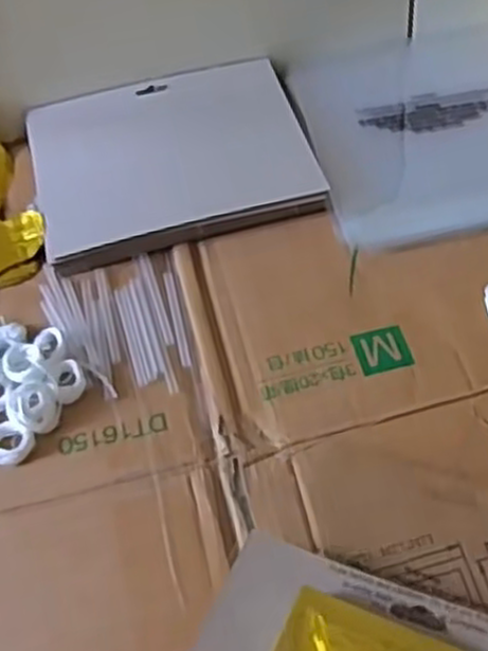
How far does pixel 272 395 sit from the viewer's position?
497mm

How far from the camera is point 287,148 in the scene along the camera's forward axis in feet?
2.027

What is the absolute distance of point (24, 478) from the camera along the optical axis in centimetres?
48.3

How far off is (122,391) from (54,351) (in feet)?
0.167

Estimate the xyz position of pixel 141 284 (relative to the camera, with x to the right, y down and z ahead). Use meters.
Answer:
(-0.067, -0.027, 0.566)

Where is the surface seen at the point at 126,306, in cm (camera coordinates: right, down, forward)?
(-7.6, -1.2, 55.4)

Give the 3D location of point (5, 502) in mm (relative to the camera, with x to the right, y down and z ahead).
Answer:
(-132, 101, 475)

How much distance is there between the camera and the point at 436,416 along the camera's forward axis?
0.475m

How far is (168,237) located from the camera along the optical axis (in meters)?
0.588

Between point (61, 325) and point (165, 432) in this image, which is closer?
point (165, 432)

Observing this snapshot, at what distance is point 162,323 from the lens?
0.543 meters

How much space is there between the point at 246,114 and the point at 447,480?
33.8cm

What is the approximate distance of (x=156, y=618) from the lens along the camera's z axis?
0.423m

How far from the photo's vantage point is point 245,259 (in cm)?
56.8

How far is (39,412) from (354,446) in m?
0.190

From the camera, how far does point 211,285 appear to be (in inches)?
22.06

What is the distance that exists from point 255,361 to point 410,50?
13.52 inches

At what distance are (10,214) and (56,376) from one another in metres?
0.164

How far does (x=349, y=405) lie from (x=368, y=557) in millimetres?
95
